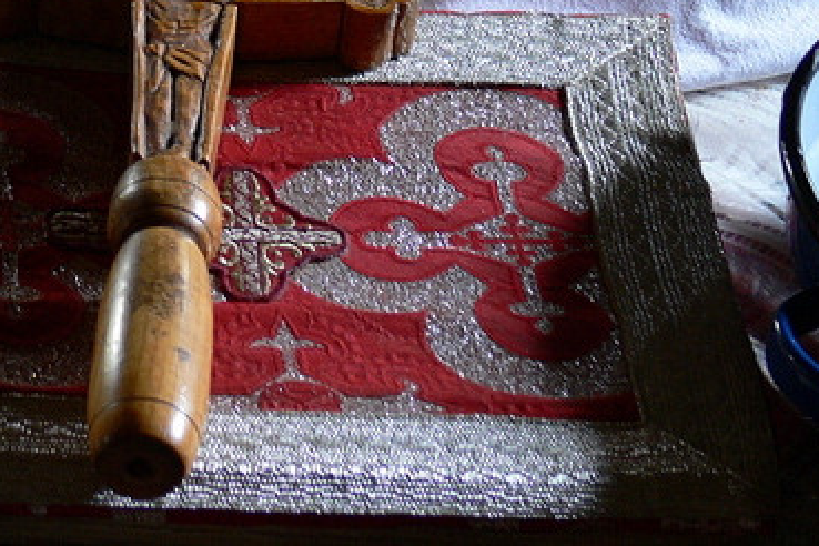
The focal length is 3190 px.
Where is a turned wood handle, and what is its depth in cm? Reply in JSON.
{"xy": [154, 329], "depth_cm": 83.4}
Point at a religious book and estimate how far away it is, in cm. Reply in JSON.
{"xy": [345, 291], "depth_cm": 91.9}
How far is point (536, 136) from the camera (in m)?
0.974
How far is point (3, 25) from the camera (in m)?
0.997
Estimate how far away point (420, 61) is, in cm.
99.7
